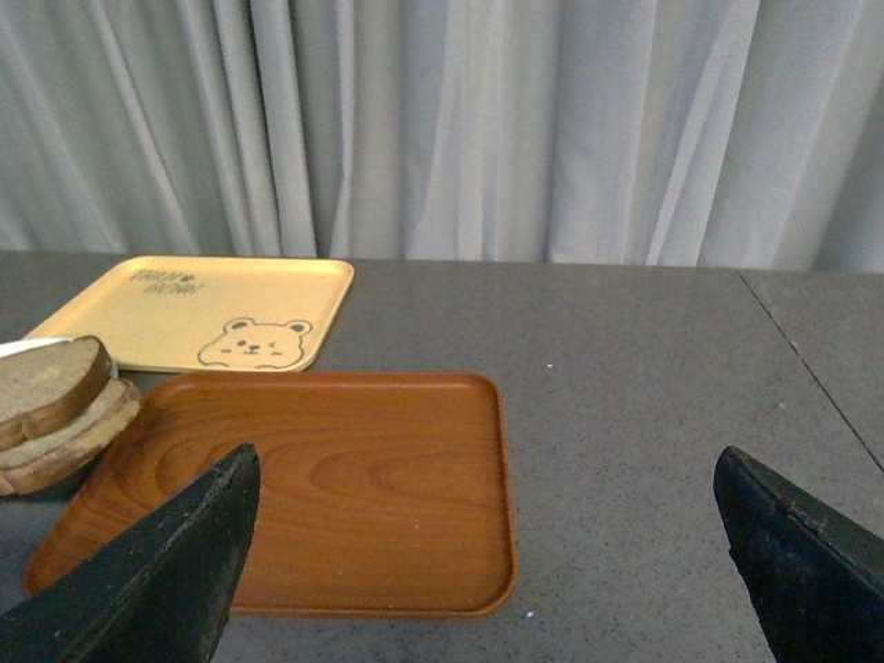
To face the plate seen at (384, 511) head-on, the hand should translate forty-nine millimetres to the left and two hundred twenty-six millimetres down.
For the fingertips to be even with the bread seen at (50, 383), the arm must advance two hundred forty-six millimetres.
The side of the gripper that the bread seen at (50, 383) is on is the left.
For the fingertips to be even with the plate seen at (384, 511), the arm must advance one hundred ninety-four millimetres.
